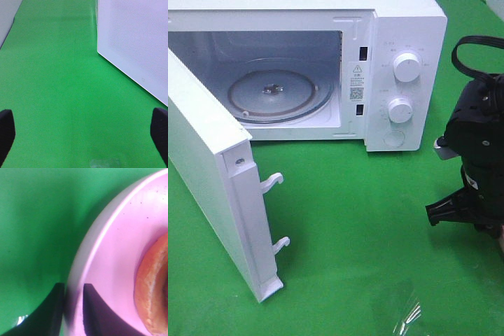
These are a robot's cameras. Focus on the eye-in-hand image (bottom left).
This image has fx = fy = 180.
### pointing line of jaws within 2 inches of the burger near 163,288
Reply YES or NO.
NO

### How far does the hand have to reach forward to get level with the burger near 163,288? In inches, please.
approximately 0.8 inches

